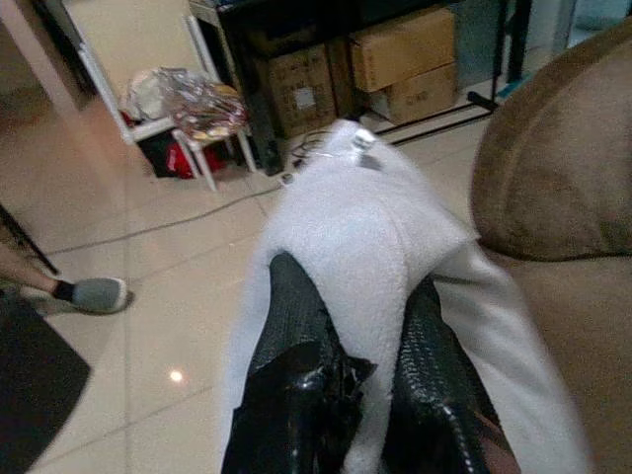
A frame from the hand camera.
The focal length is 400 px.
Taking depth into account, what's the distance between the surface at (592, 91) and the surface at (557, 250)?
~230 mm

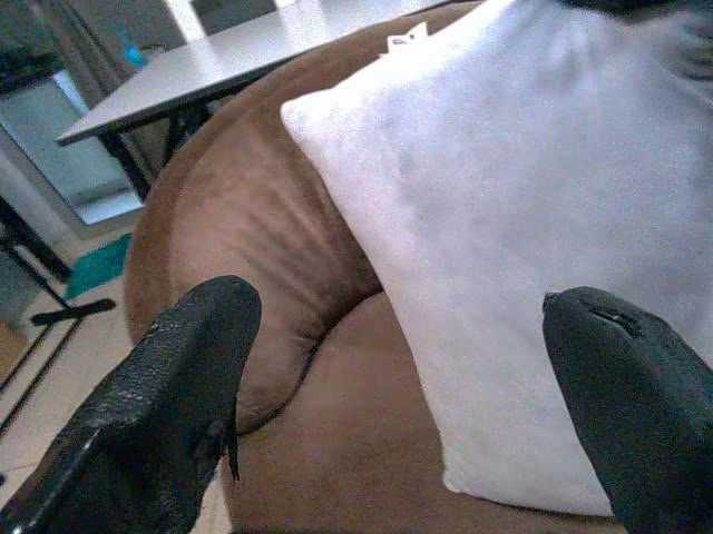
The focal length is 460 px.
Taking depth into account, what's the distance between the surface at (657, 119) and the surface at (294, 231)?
~517 mm

